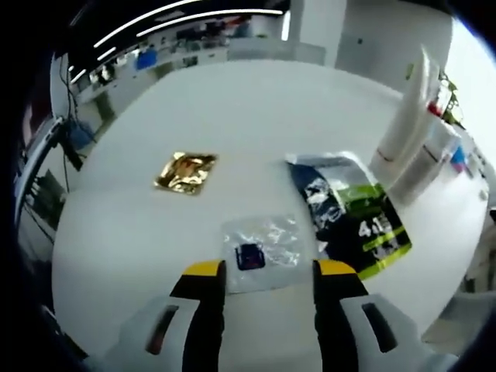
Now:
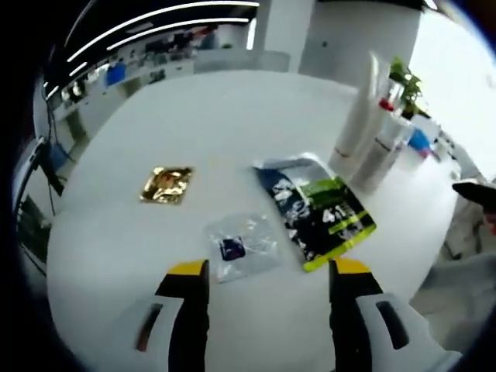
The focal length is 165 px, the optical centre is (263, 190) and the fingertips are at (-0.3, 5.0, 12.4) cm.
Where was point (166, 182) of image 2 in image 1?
[185, 169]
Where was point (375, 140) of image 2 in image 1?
[423, 147]
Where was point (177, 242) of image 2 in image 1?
[189, 238]
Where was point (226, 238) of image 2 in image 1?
[246, 242]
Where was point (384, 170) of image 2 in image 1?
[427, 182]
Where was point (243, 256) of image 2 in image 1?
[263, 267]
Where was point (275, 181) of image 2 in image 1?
[309, 180]
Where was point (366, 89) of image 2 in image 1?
[417, 90]
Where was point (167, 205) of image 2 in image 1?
[183, 195]
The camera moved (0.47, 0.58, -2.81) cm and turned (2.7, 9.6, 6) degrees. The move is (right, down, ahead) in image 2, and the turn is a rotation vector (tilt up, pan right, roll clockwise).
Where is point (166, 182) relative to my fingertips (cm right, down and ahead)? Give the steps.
Same point in image 1: (185, 169)
Lens distortion: too large to triangulate
Depth ≈ 19.6 cm
Right of the camera ≈ -13.3 cm
Down from the camera ≈ -1.1 cm
From the fingertips = (right, down, depth) − fingertips = (-13.3, -1.1, 19.6) − (-0.3, 5.0, 12.4) = (-13.0, -6.1, 7.2) cm
Is that point where the fingertips would close? no
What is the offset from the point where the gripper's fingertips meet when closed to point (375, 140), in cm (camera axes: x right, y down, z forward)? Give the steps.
Same point in image 1: (423, 147)
Lens distortion: too large to triangulate
Depth ≈ 17.0 cm
Right of the camera ≈ 14.5 cm
Down from the camera ≈ -6.5 cm
From the fingertips = (right, down, depth) − fingertips = (14.5, -6.5, 17.0) − (-0.3, 5.0, 12.4) = (14.8, -11.5, 4.6) cm
Is that point where the fingertips would close? no
